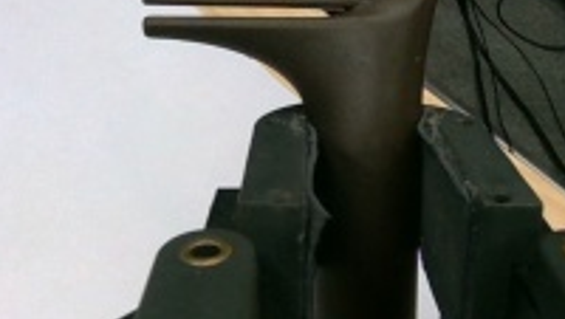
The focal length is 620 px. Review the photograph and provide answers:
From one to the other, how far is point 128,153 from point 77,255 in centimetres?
6.7

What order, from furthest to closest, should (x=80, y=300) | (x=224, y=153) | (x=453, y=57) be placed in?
(x=453, y=57) > (x=224, y=153) > (x=80, y=300)

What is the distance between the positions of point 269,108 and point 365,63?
0.298 m

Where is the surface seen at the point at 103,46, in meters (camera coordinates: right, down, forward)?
(-0.117, -0.075, 0.405)

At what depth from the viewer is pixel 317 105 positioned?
89 millimetres

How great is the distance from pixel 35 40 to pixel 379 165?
0.367 metres

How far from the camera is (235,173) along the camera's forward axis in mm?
349

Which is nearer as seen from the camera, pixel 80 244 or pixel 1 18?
pixel 80 244

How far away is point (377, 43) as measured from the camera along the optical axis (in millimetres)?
86

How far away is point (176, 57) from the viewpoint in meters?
0.405

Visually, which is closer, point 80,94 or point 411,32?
point 411,32

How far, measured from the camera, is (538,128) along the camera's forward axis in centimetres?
130.9

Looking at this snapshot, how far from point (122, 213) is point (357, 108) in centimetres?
25.9

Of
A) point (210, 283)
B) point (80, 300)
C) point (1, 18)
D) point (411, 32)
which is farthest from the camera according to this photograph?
point (1, 18)

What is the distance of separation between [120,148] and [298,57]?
282 millimetres

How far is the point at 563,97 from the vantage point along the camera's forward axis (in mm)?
1376

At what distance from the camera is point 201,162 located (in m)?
0.352

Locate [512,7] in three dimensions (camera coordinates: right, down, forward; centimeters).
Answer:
(61.3, -40.6, 158.1)

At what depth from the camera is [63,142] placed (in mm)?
352

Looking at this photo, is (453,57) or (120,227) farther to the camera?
(453,57)

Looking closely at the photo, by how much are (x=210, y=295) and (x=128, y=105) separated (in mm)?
326

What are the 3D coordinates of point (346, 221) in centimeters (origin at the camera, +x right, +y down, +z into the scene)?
(0.9, 0.9, 9.0)

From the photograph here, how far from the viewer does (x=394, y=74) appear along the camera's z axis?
87mm
